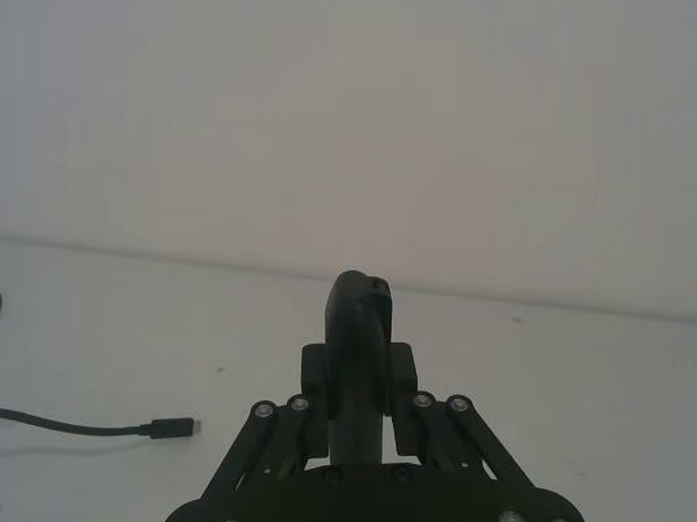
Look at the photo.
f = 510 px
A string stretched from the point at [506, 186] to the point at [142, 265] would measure 448 millimetres.
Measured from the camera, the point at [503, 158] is 527 millimetres away.
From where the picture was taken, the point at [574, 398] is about 487 millimetres away.
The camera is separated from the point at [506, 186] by 544 millimetres.
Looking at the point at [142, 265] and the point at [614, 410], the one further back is the point at [142, 265].
